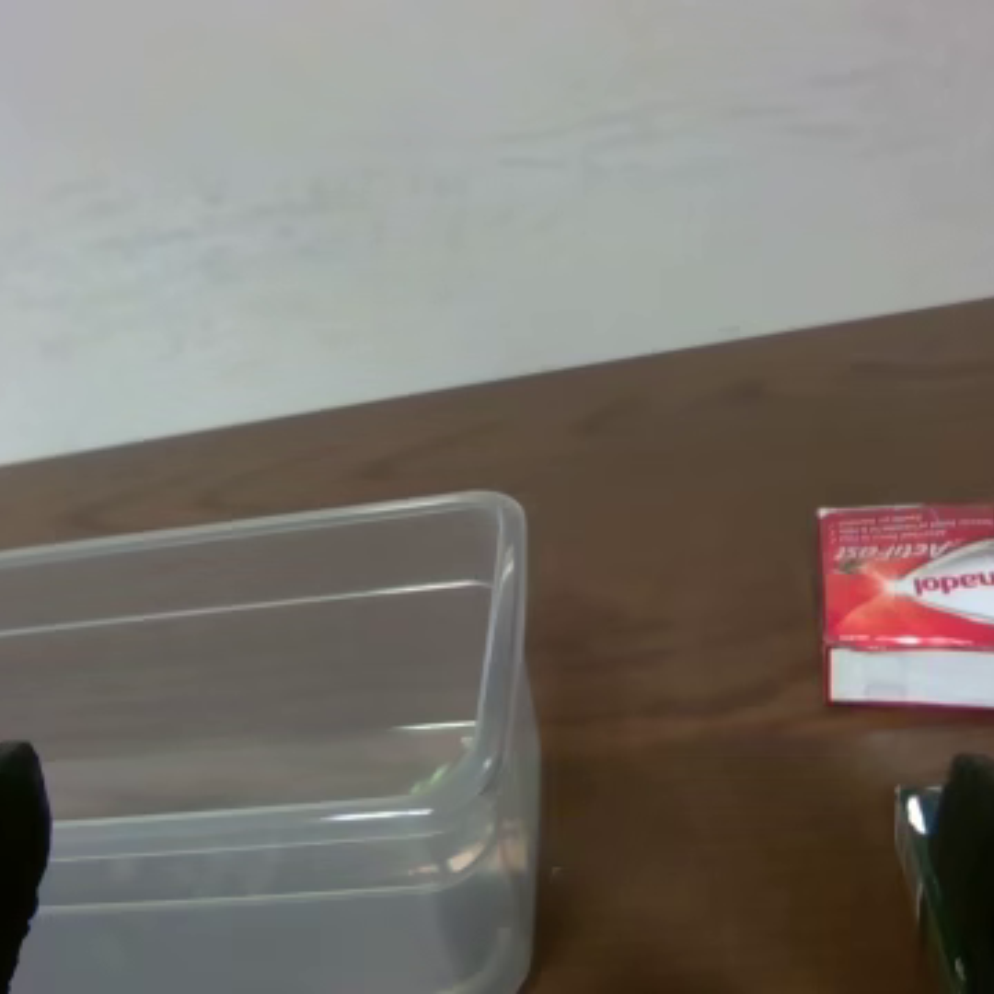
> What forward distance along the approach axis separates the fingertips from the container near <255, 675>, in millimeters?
Approx. 203 millimeters
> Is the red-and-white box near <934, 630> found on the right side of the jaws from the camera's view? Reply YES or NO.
YES
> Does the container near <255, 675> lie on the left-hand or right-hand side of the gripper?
Left
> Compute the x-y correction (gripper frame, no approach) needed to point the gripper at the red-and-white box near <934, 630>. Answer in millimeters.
146 millimeters to the right, 93 millimeters down
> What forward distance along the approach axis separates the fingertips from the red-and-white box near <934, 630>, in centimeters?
Approx. 17.9 centimeters
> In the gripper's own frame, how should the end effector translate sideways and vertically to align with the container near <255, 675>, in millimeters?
89 millimeters to the left, 129 millimeters down
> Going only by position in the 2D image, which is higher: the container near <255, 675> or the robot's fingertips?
The container near <255, 675>
